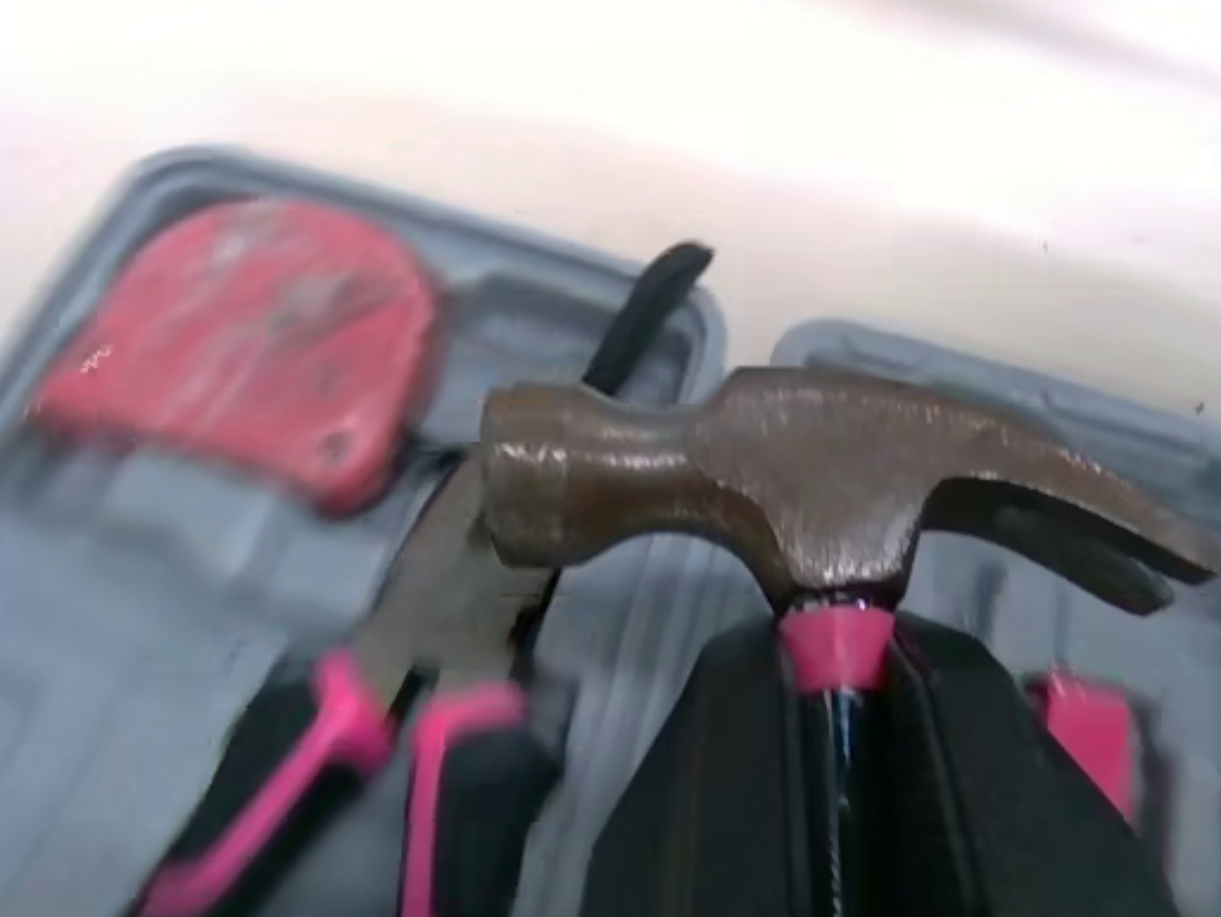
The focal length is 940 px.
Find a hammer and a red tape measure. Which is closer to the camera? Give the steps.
Hammer: at (839, 481), depth ≈ 9.6 cm
Red tape measure: at (243, 343), depth ≈ 17.2 cm
Compare the depths: 9.6 < 17.2
Closer to the camera: hammer
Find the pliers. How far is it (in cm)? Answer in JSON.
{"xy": [376, 759], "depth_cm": 15.0}
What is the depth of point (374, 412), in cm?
17.2
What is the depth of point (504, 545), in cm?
10.1
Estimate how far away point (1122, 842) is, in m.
0.066
